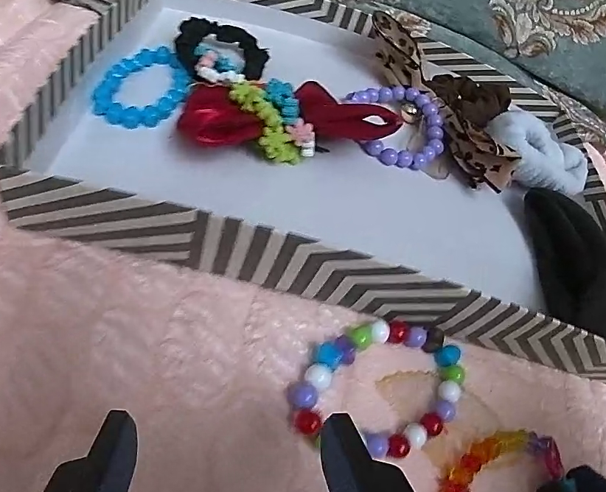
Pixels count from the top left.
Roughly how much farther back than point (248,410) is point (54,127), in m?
0.033m farther.
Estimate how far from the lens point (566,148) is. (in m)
I'd estimate 0.270m.
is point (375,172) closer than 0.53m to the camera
yes
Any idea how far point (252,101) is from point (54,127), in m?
That's roughly 0.090m.
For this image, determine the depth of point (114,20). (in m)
It's roughly 0.220m from the lens.
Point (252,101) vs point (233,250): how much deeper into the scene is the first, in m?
I'd say 0.046m.
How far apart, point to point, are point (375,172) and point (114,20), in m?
My estimate is 0.168m.
